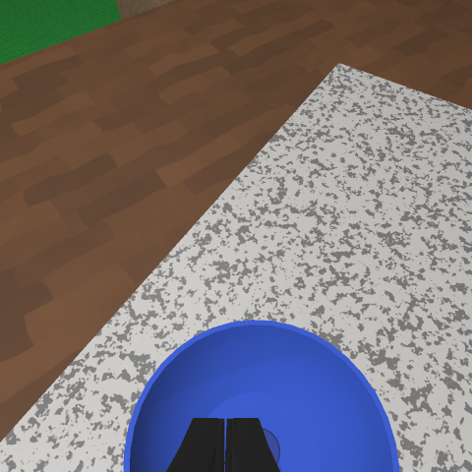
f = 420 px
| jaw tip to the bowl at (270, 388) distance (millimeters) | 107 |
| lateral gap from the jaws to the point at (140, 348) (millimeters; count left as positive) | +58 |
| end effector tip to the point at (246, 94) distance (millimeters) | 340 |
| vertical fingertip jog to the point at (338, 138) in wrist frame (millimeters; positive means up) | +149 |
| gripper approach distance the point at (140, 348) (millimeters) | 123 |
